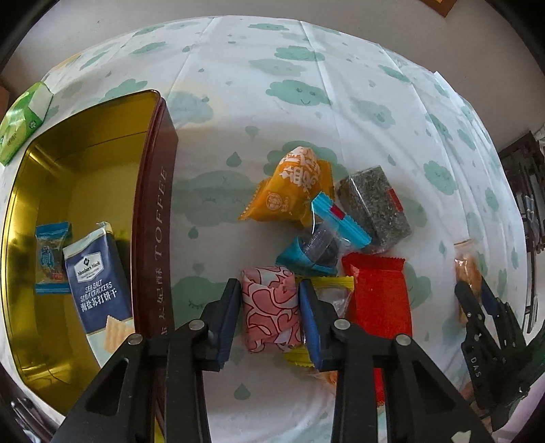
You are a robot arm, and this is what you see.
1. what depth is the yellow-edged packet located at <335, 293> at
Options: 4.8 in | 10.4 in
4.8 in
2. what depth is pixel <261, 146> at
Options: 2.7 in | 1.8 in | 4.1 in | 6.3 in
6.3 in
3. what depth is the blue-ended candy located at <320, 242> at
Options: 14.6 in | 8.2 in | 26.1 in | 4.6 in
4.6 in
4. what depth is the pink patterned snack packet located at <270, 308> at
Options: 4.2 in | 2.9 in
4.2 in
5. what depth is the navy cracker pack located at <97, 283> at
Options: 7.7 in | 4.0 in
4.0 in
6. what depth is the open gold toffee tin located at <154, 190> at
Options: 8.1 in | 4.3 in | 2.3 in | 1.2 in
4.3 in
